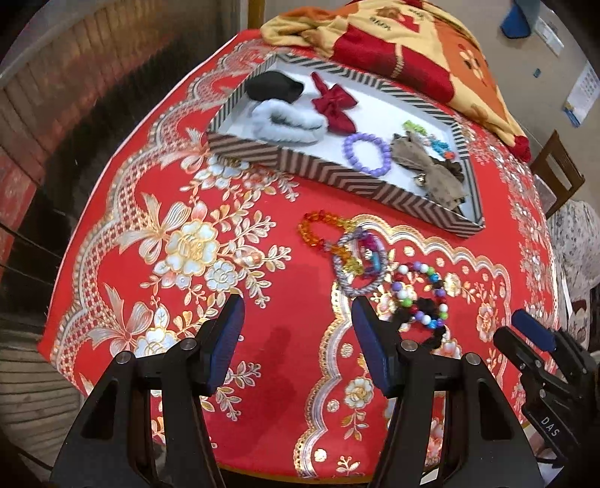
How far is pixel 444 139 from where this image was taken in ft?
1.021

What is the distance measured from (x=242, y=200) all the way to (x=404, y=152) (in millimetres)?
203

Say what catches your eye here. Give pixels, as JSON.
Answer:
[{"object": "orange bead bracelet", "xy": [323, 228]}]

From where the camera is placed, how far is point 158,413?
0.440ft

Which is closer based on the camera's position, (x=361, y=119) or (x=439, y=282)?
(x=439, y=282)

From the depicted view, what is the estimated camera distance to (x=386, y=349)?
0.246 feet

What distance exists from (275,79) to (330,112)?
8.1cm

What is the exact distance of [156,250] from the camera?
18.9cm

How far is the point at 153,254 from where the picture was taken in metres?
0.187

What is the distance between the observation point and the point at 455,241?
0.238m

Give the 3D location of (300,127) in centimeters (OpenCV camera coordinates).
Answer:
(0.4, -12.8, 22.8)

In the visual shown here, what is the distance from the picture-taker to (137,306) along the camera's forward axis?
0.555ft

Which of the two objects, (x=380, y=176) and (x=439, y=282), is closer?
(x=439, y=282)

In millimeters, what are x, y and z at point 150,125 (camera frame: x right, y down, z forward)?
(-202, -166, 241)

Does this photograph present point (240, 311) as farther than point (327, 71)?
No

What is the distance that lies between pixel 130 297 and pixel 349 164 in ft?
0.878

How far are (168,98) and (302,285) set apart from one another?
33.9cm
